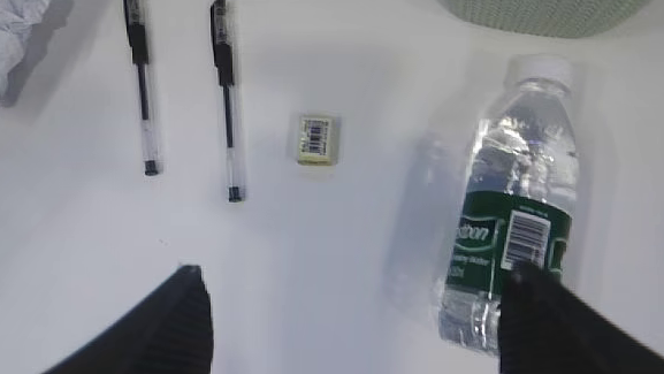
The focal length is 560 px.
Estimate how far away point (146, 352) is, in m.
0.09
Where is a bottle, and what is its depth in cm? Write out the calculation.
Location: (524, 174)
Endpoints: (487, 352), (549, 56)
Apparent size = √((549 - 487)² + (352 - 56)²) = 302 px
Actual size ≈ 17.5 cm
Distance = focal length · actual size / apparent size = 560 · 17.5 / 302 = 32.5 cm
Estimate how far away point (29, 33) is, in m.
0.38
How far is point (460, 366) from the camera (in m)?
0.34
